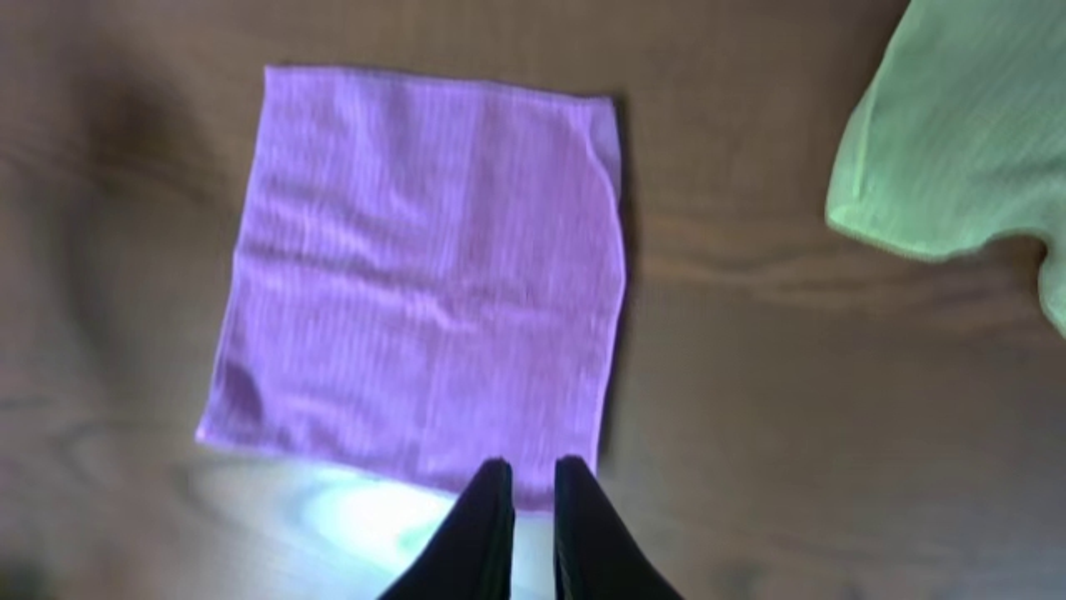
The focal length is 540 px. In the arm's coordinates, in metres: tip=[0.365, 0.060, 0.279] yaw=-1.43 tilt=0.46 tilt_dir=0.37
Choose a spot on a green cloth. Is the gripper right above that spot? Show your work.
Green cloth: at (950, 174)
Spot straight below the gripper: (576, 356)
Gap right in the picture: about 0.223 m
Gap up in the picture: about 0.116 m
Picture right, in the arm's axes = (cos(yaw), sin(yaw)) = (cos(-1.43), sin(-1.43)) = (0.140, -0.990)
Picture up, in the arm's axes = (-sin(yaw), cos(yaw)) = (0.990, 0.140)
Move = gap right * picture right + gap up * picture up = 0.223 * (0.140, -0.990) + 0.116 * (0.990, 0.140) = (0.146, -0.205) m
Target = tip + move = (0.365, 0.060) + (0.146, -0.205) = (0.511, -0.145) m
Distance to move = sqrt(0.146^2 + (-0.205)^2) = 0.252 m
Lined up (within 0.02 m)? 0.252 >= 0.02, so no
